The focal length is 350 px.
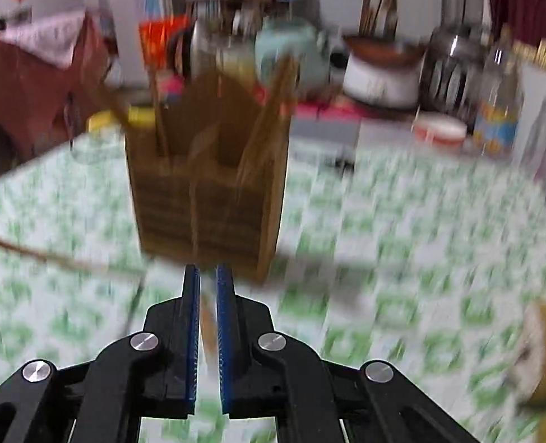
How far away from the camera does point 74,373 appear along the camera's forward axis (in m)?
0.07

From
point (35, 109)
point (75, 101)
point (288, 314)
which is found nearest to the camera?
point (288, 314)

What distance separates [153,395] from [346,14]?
2552mm

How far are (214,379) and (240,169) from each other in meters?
0.19

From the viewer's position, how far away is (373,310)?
1.034 ft

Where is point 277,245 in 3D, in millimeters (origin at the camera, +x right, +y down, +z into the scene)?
(5, 27, 399)

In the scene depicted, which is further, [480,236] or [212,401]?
[480,236]

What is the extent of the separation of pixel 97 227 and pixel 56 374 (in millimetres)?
378

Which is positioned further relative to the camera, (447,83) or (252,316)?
(447,83)

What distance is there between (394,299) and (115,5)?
9.201 ft

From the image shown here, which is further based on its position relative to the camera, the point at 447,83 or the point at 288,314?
the point at 447,83

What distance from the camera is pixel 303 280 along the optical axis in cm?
35.0

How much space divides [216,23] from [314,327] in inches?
89.56

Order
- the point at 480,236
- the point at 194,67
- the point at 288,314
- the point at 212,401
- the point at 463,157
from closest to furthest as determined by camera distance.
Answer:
the point at 212,401, the point at 288,314, the point at 480,236, the point at 463,157, the point at 194,67

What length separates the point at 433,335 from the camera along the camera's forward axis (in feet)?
0.94

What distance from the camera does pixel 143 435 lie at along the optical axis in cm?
19.8

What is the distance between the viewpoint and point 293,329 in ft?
0.97

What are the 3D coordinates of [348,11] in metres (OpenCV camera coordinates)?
(0.590, -1.429, 2.055)

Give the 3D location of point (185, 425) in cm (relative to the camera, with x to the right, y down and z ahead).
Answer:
(-5.5, 14.9, 21.2)

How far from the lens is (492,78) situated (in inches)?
23.93

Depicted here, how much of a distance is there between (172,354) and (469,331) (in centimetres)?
31.2

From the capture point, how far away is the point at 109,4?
2090 millimetres

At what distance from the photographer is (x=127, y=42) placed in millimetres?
2296
